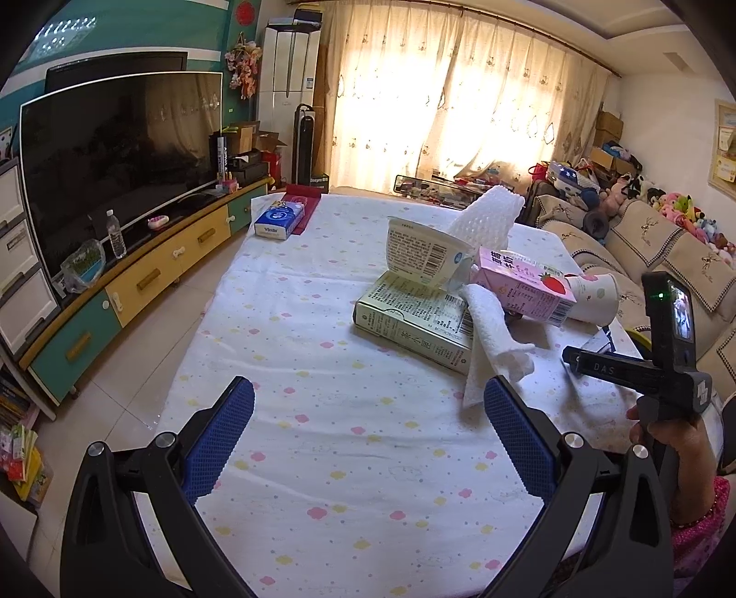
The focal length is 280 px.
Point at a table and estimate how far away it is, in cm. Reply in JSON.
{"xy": [322, 460], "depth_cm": 16.4}
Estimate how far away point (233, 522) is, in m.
0.119
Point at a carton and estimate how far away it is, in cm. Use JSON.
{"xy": [524, 285], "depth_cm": 25.0}
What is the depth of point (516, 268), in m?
0.273
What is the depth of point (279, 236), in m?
0.388
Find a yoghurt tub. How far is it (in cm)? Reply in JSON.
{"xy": [423, 251], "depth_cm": 24.6}
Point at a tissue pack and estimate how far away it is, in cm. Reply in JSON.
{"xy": [278, 221], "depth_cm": 38.3}
